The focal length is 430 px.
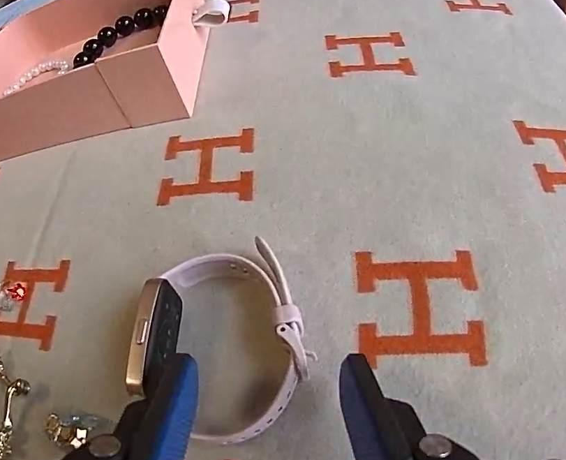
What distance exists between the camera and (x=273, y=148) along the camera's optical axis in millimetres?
196

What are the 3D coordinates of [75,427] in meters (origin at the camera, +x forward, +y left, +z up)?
(0.132, 0.076, -0.072)

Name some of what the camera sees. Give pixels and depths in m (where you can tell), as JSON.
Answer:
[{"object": "pink-strapped smartwatch", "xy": [159, 331], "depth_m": 0.137}, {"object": "pearl bracelet", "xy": [37, 75]}]

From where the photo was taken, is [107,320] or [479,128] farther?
[479,128]

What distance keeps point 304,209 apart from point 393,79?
0.302 ft

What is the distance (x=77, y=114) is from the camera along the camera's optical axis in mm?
211

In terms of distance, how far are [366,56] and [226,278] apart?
0.147 m

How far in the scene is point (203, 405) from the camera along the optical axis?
0.139 meters

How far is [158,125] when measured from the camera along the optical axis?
0.220 meters

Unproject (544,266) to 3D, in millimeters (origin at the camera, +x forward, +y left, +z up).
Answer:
(144, -102, -13)

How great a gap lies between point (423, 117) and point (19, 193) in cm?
22.5

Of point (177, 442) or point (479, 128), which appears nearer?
point (177, 442)

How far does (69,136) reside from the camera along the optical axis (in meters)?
0.226

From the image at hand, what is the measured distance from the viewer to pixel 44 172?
221 millimetres

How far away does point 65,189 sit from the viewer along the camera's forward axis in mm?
209

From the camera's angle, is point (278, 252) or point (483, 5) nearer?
point (278, 252)

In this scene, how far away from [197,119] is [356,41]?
104 millimetres

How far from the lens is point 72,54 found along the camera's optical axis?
0.288 metres
